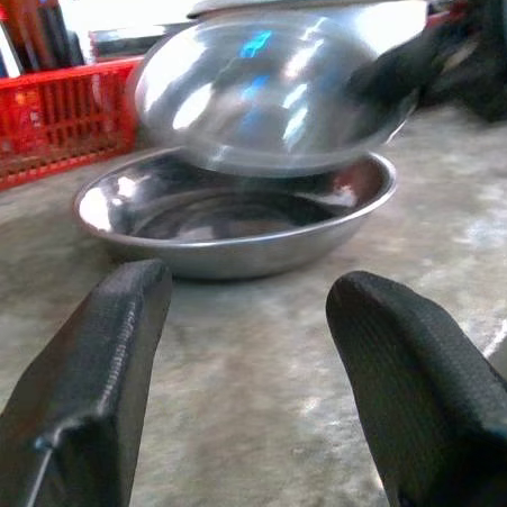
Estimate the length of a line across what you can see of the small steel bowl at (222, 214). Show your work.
Actual size: about 13.5 cm
Edges: (74, 210), (364, 219)
Apparent size = sqrt((364 - 74)^2 + (219 - 210)^2) = 290 px
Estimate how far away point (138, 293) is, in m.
0.078
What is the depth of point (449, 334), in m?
0.067
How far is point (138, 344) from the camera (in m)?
0.070
